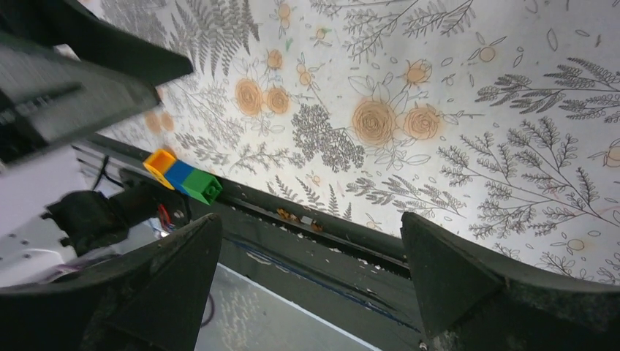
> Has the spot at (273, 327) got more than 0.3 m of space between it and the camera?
yes
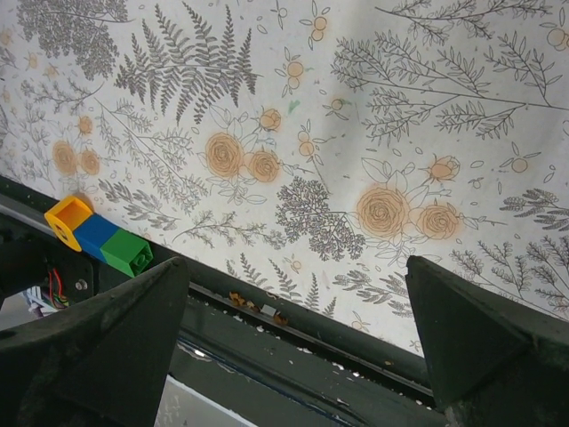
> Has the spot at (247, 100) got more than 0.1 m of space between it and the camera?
yes
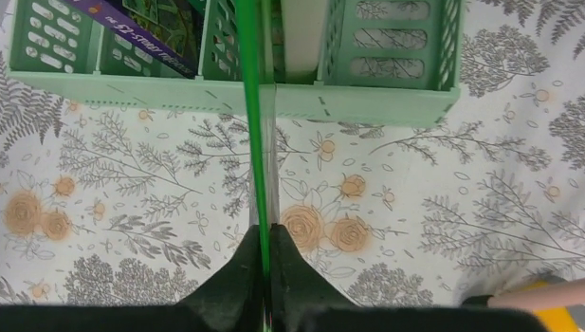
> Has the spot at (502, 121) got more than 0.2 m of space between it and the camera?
yes
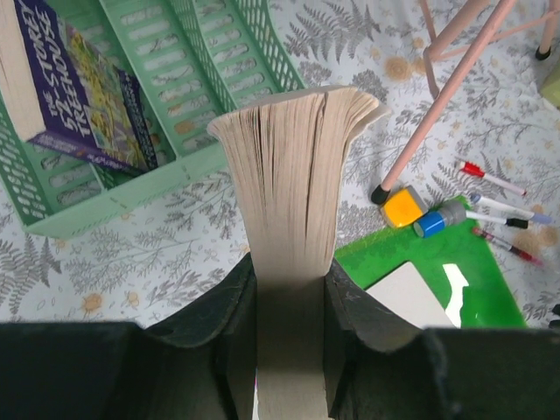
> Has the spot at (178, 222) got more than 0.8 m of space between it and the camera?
no
